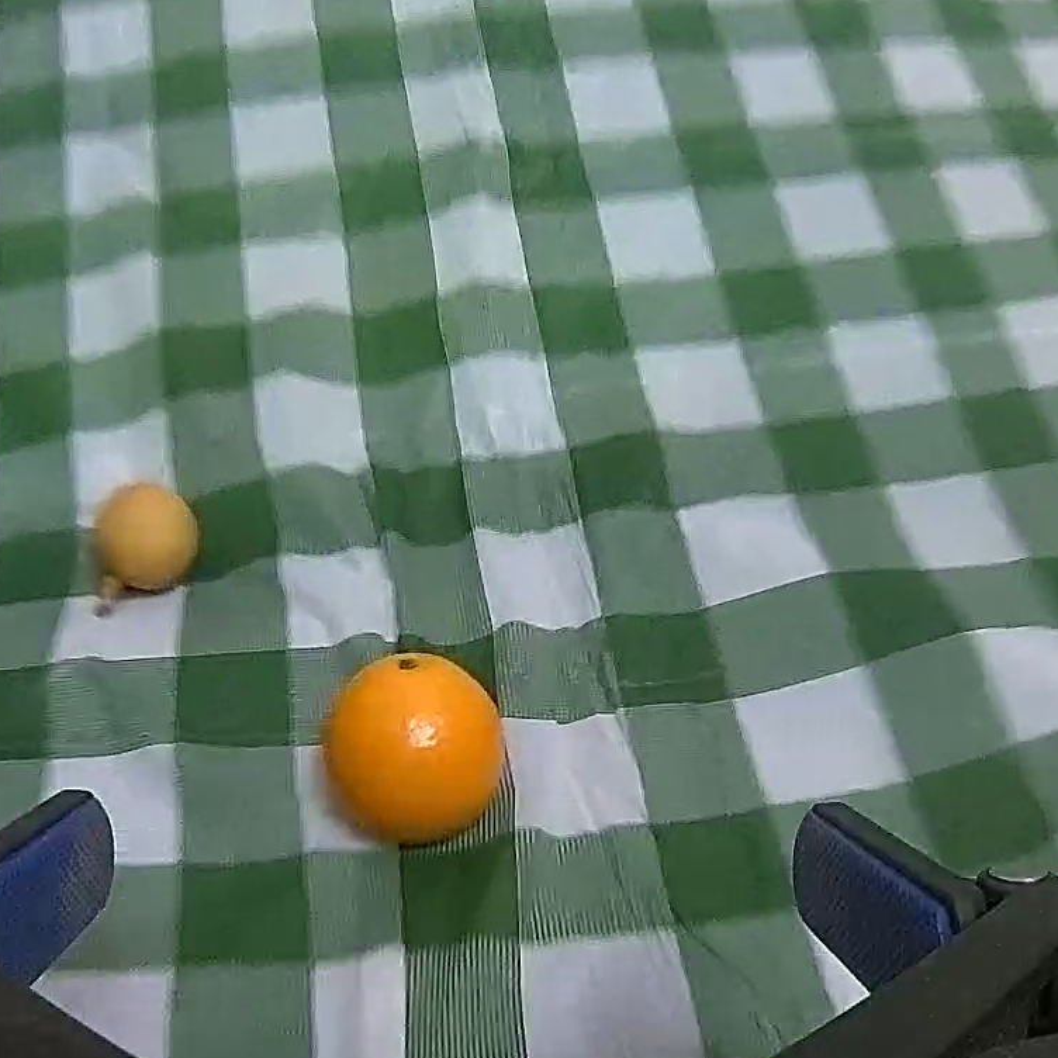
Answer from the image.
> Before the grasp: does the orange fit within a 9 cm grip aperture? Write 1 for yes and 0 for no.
1
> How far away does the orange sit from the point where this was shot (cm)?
20.4
